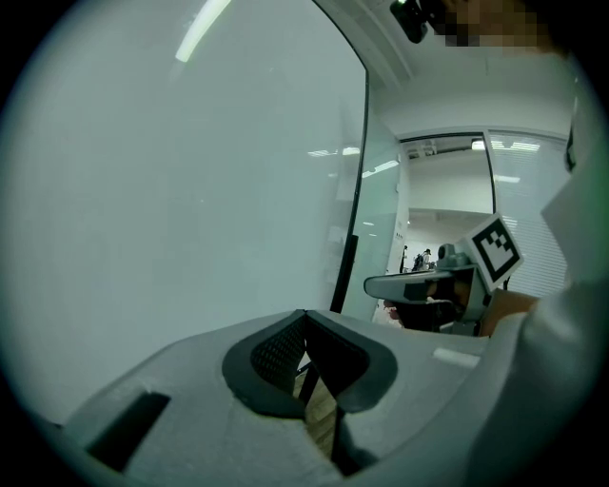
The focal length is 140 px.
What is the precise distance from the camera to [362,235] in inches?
39.47

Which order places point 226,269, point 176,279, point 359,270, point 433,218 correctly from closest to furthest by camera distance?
point 176,279 < point 226,269 < point 359,270 < point 433,218

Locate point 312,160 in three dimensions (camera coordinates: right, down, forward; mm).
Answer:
(15, -166, 269)

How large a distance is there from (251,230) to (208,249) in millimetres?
69

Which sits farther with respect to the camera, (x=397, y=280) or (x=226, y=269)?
(x=226, y=269)

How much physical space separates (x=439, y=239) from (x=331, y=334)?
386.3 centimetres

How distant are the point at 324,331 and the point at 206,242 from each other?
185 millimetres

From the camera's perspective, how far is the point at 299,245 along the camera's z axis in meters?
0.28

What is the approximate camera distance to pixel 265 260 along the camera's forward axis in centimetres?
24.0

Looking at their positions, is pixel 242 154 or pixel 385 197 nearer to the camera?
pixel 242 154

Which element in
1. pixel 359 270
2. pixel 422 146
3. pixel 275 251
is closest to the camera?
pixel 275 251

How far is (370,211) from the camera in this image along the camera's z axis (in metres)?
1.03

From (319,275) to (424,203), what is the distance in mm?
3447

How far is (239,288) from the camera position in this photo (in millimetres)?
217

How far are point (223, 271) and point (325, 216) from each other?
0.763ft

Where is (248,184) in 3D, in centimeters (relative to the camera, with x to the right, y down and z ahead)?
(-8.5, -8.8, 20.1)

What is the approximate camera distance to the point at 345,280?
316 millimetres

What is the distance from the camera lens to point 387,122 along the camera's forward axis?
1.11 metres

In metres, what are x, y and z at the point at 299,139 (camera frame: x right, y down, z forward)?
(-0.012, -0.197, 0.241)

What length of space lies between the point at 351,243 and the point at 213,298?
0.939 feet

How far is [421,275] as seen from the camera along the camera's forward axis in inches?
5.68

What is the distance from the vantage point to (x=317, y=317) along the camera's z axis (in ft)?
0.31
